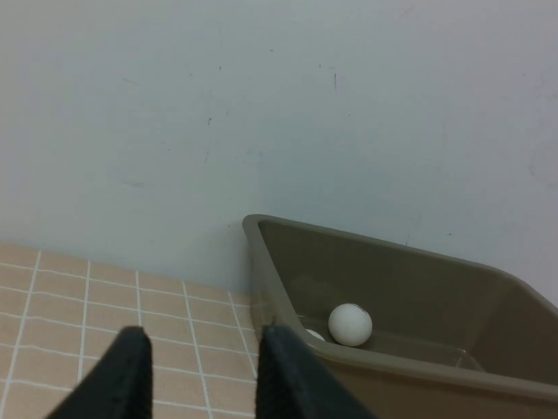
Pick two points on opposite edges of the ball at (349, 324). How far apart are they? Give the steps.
Actual size ≈ 4.0 cm
Opposite edges: (334, 309), (365, 340)
Apparent size = √((365 − 334)² + (340 − 309)²) = 44 px
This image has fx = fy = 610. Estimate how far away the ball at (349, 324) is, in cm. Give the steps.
Depth = focal length × actual size ÷ apparent size = 610 × 4.0 ÷ 44 = 55.5 cm
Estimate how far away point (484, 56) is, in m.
0.567
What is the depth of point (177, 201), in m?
0.601
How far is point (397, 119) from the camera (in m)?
0.585
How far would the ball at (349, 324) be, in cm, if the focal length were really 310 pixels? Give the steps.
Depth = focal length × actual size ÷ apparent size = 310 × 4.0 ÷ 44 = 28.2 cm
